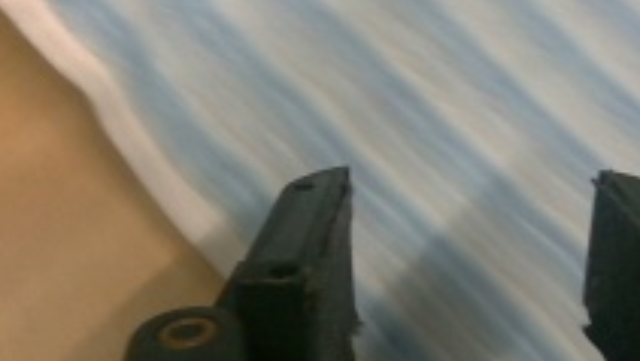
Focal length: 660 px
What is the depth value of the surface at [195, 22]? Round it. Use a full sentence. In this image, the depth of the surface at [195, 22] is roughly 14 centimeters.
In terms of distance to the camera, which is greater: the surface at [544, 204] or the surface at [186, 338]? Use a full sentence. Of the surface at [544, 204] and the surface at [186, 338], the one sitting further away is the surface at [544, 204].
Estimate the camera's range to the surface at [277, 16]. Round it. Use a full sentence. The distance from the camera to the surface at [277, 16] is 14 centimeters.
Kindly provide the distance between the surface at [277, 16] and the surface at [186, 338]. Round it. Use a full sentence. The segment joining the surface at [277, 16] and the surface at [186, 338] has a length of 9 centimeters.
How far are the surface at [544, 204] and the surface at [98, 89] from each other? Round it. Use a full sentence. The surface at [544, 204] and the surface at [98, 89] are 9 centimeters apart.
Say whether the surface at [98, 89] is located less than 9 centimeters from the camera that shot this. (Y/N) N
